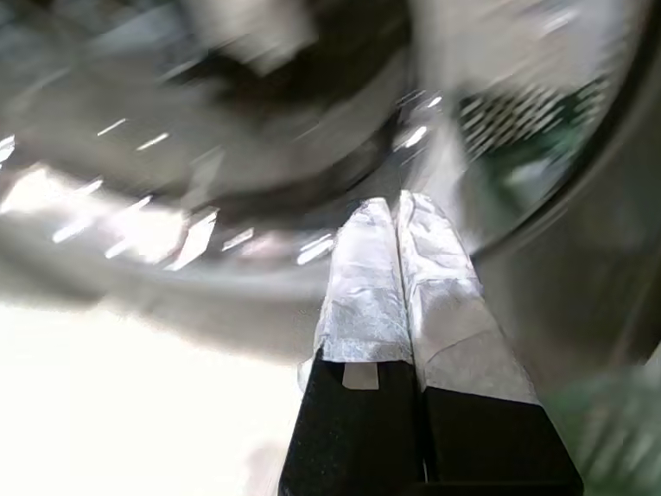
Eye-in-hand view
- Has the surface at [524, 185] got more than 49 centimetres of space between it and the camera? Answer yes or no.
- no
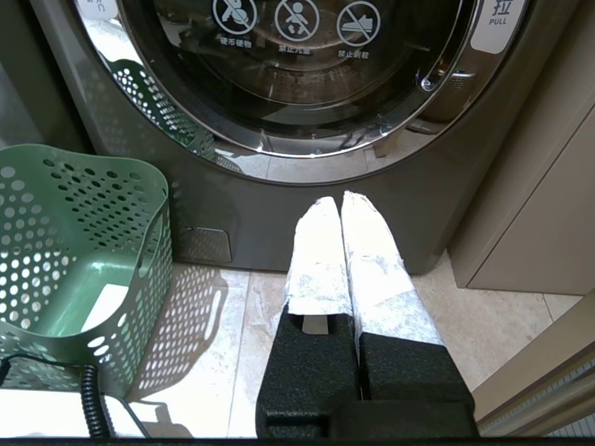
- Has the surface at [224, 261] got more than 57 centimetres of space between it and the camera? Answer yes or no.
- yes
